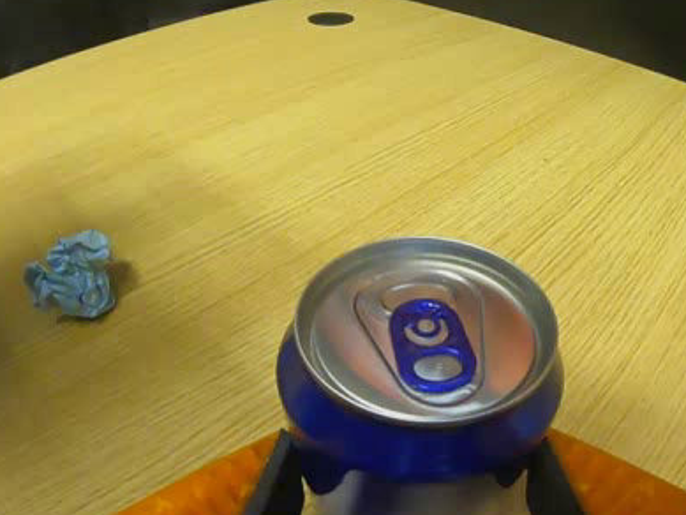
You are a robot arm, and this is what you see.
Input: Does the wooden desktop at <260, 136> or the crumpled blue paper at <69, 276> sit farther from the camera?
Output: the wooden desktop
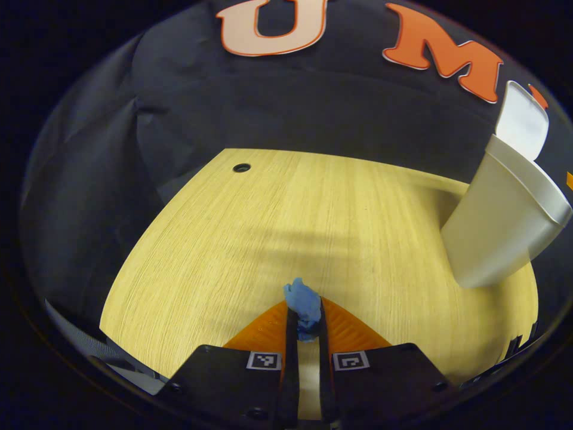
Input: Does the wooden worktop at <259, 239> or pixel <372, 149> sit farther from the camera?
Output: pixel <372, 149>
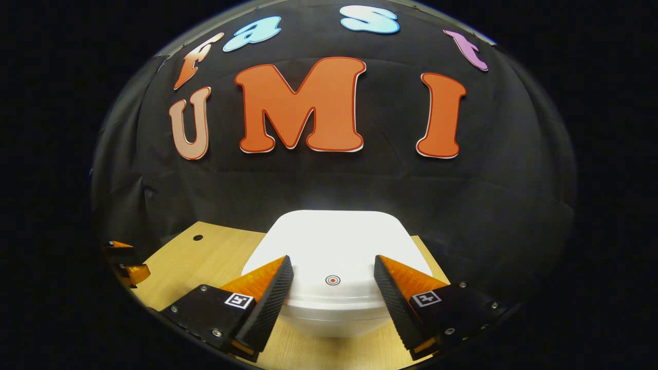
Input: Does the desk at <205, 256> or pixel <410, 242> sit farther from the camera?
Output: the desk at <205, 256>
